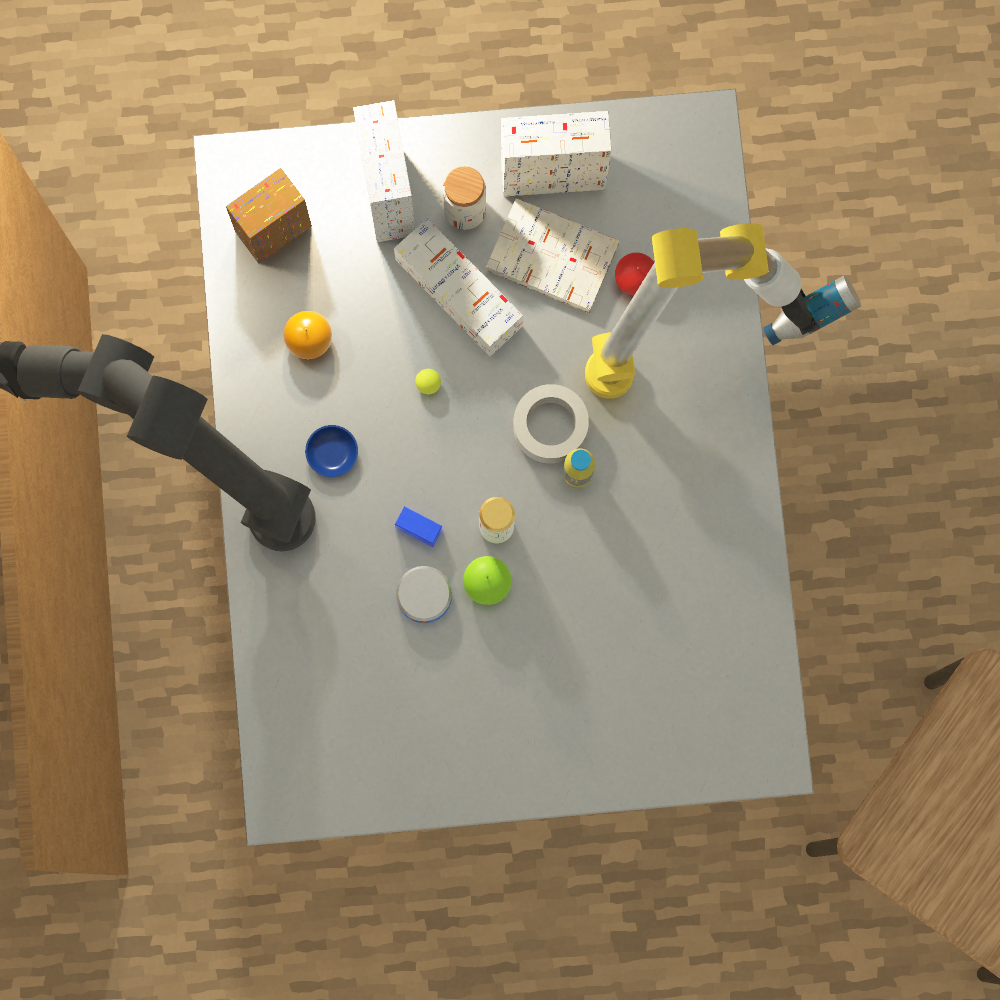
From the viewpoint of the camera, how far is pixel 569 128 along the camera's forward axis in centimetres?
379.2

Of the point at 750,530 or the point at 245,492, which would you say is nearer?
the point at 245,492

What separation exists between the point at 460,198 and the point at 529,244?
164mm

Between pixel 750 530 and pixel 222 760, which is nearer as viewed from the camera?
pixel 750 530

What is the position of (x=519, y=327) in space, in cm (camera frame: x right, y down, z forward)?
(3.0, -26.9, 394.6)

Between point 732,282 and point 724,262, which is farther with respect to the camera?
point 732,282

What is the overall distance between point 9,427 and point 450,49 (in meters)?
1.469

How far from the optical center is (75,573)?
4.297 m

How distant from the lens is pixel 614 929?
4.604 meters

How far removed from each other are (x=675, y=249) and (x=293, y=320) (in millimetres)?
868

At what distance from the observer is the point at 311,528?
3.878 m

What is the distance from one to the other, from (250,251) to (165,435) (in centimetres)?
76.0

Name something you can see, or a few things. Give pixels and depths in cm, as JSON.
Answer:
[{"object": "block", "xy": [418, 526], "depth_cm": 387.0}, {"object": "ball", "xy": [428, 381], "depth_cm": 390.6}]

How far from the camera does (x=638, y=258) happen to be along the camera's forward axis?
3920 mm

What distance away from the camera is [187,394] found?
10.744 feet

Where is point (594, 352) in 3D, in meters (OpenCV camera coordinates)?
(0.142, -0.222, 3.811)

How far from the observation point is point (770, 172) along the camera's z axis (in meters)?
4.825

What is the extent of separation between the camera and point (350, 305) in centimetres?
396.5
